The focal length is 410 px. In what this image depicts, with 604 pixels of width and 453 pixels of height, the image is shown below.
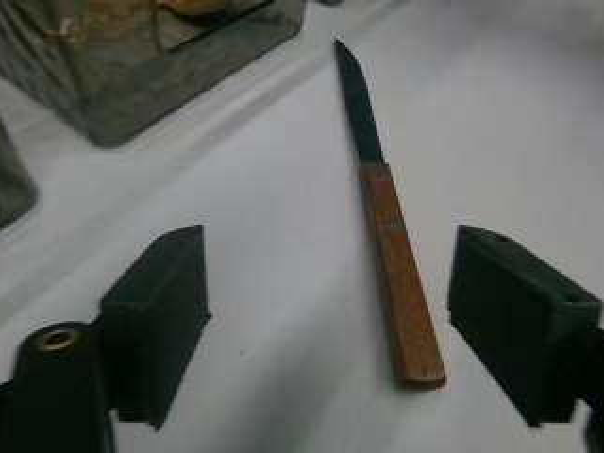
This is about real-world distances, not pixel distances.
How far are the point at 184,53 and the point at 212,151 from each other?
0.044 m

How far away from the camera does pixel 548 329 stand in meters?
0.067

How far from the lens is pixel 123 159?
0.175m

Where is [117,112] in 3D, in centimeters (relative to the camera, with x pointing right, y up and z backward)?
(-7.6, 4.7, -16.6)

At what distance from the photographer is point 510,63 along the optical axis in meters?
0.275

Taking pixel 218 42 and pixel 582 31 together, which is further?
pixel 582 31

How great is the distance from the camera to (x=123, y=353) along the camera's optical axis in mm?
65

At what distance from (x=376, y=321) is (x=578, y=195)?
0.449 ft

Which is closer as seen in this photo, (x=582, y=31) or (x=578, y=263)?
(x=578, y=263)

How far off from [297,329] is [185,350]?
6.7 centimetres

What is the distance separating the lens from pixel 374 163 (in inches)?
7.20

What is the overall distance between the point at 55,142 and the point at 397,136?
161 mm

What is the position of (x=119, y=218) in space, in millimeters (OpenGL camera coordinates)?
(-71, 3, -159)

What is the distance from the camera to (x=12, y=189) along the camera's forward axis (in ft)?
0.469

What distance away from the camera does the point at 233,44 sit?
0.661 feet

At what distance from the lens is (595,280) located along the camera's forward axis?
18.1 cm

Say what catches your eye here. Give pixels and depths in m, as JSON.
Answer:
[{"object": "handle", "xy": [401, 274], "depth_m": 0.151}]

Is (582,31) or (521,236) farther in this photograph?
(582,31)
